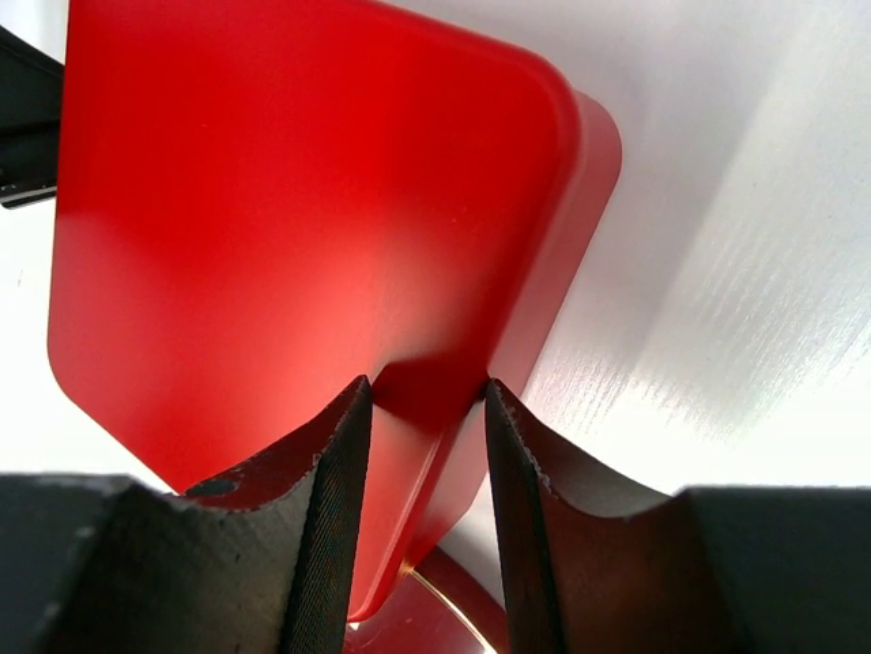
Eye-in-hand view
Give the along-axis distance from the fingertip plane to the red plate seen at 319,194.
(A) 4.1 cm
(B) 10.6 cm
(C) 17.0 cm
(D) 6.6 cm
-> A
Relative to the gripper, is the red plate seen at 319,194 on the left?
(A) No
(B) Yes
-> B
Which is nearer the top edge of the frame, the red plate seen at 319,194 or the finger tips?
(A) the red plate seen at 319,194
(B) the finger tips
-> A
